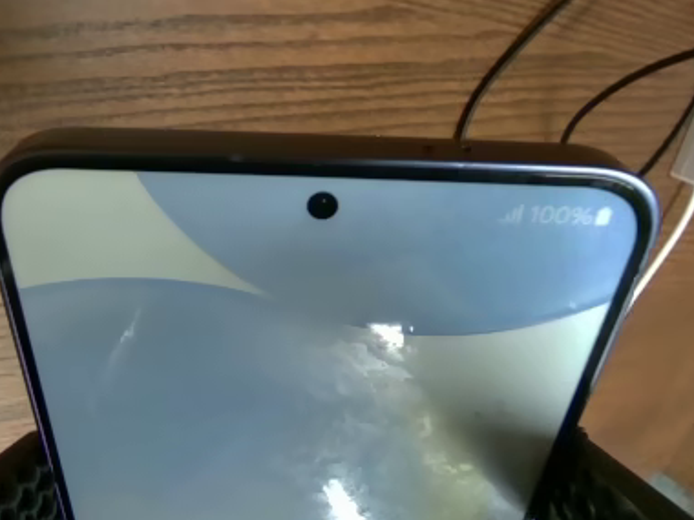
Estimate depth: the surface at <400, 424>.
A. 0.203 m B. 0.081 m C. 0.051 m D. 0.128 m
B. 0.081 m
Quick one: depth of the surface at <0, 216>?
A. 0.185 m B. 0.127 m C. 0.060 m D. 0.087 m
C. 0.060 m
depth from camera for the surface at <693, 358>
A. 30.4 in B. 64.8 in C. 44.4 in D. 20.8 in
A. 30.4 in
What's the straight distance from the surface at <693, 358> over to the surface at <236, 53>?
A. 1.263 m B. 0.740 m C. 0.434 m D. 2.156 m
B. 0.740 m
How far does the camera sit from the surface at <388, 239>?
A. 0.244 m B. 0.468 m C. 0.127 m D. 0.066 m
D. 0.066 m
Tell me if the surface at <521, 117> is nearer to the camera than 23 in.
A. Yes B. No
A. Yes
